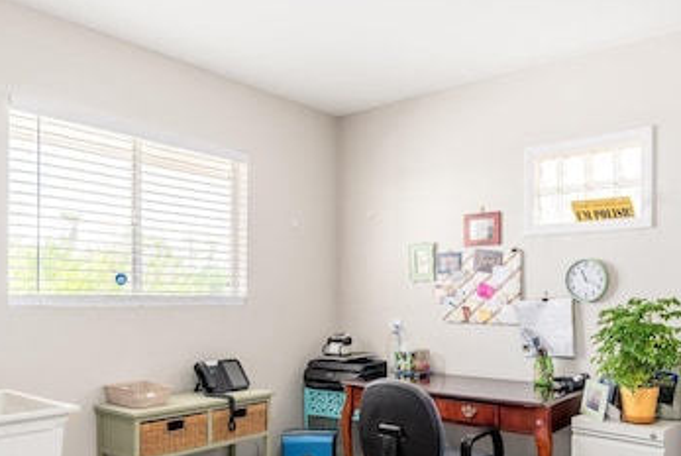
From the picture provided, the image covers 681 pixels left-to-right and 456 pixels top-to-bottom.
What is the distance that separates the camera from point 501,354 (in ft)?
11.5

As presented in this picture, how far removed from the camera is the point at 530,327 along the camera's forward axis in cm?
336

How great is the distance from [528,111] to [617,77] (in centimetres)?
53

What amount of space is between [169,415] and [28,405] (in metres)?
0.68

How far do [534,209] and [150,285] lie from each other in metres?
2.21

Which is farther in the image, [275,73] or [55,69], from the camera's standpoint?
[275,73]

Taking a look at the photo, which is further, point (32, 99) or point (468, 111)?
point (468, 111)

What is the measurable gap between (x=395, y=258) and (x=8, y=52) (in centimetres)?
234

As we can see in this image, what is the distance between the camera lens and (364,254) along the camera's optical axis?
436 cm

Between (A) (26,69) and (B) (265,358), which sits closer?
(A) (26,69)

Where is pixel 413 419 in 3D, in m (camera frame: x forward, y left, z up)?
(2.57, -0.32, -0.84)

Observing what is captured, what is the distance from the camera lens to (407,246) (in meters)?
4.08

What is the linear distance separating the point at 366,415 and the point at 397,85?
2.15m

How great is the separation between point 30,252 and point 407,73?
7.28ft

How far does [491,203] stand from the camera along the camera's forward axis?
366 cm

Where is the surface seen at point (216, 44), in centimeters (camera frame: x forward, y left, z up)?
(346, 62, 94)

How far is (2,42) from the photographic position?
3096mm

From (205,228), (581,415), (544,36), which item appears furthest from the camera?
(205,228)

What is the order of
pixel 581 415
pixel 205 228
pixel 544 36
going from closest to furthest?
pixel 581 415, pixel 544 36, pixel 205 228

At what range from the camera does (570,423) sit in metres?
2.86

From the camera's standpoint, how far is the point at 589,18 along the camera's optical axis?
9.58 ft

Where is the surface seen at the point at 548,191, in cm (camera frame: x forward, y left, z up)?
(344, -122, 21)

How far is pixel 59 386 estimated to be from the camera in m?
3.09
